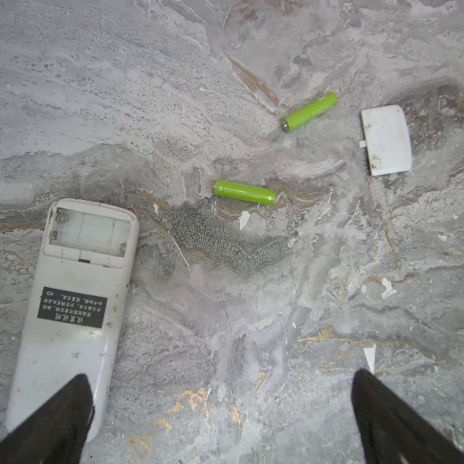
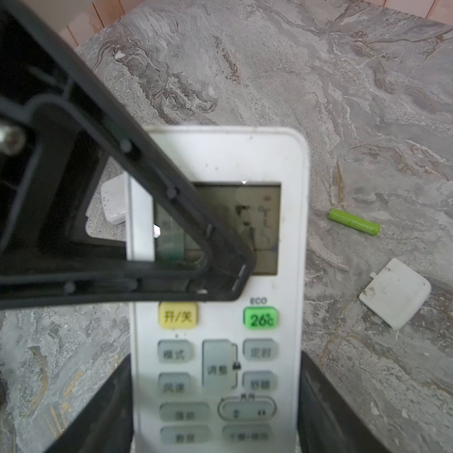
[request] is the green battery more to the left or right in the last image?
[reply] right
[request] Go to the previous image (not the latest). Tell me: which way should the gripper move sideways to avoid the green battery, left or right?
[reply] left
